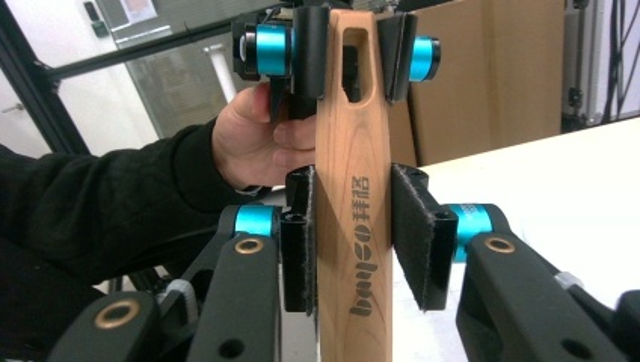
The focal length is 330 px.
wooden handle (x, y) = (352, 196)
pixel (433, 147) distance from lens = 68.9 inches.
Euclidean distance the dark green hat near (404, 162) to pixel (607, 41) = Not in the image.
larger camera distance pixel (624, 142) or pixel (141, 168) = Pixel (624, 142).
